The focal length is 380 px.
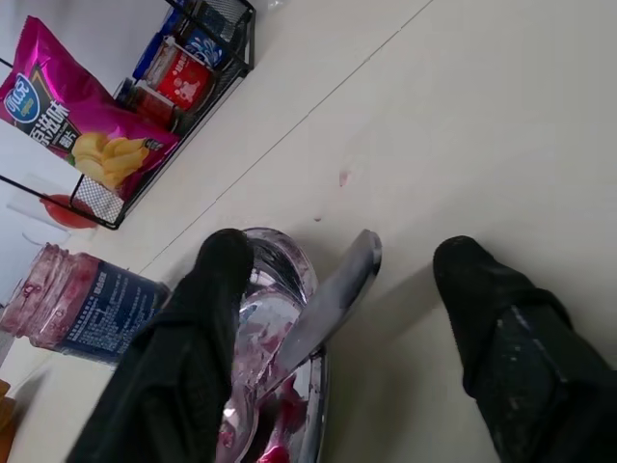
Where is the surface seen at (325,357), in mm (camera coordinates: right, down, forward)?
(6, 34, 100)

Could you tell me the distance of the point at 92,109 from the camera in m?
0.434

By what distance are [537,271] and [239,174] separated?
0.712 feet

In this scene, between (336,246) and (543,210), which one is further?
(336,246)

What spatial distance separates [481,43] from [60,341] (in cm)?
25.4

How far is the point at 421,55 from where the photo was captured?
165 millimetres

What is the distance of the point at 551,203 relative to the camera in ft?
0.305

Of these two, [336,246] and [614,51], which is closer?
[614,51]

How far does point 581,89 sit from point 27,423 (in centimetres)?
53.8

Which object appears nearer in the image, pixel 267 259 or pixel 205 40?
pixel 267 259

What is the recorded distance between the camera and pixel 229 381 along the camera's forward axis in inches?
3.28

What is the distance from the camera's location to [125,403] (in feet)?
0.197

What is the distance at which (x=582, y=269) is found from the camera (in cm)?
8.1

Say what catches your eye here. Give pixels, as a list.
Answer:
- spoon (323, 313)

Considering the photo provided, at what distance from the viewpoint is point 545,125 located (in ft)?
0.342

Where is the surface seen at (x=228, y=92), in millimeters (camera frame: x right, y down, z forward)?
(-82, -151, 409)

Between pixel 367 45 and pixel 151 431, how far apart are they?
0.694ft

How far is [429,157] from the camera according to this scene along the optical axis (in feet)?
0.432
